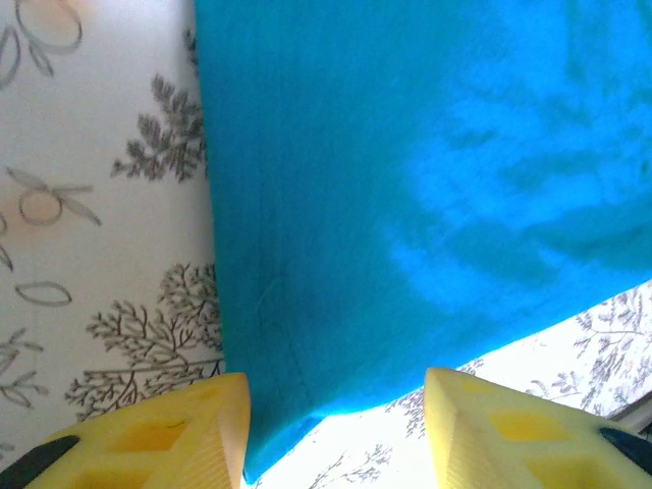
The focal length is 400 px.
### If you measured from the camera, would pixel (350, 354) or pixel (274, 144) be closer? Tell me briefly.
It looks like pixel (274, 144) is nearer.

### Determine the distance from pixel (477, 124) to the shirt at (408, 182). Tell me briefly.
Roughly 3.6 centimeters in a straight line.

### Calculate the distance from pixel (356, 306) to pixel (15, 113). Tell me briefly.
Around 9.4 centimeters.

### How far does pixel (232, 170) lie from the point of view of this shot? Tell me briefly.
The depth is 9.4 centimeters.

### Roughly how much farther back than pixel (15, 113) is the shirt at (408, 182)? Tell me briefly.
5.4 centimeters more distance.

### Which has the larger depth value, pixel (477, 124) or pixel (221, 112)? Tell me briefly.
Pixel (477, 124) sits farther back.

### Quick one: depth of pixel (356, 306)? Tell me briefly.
Looks like 12.4 centimeters.

